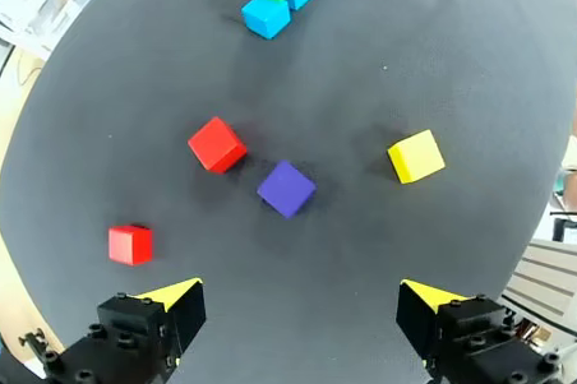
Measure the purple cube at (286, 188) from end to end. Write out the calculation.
Physical size ~ 3.1 cm
Edges: (272, 206), (300, 172)
Size in the image = sqrt((300 - 272)**2 + (206 - 172)**2) = 44 px
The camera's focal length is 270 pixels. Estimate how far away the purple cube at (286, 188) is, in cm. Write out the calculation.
Distance = focal length * physical size / size in the image = 270 * 3.1 / 44 = 19.0 cm
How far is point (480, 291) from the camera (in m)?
0.19
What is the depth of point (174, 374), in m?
0.21
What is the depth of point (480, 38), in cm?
20.7
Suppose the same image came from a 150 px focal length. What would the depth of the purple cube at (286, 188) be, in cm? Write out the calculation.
Distance = focal length * physical size / size in the image = 150 * 3.1 / 44 = 10.6 cm
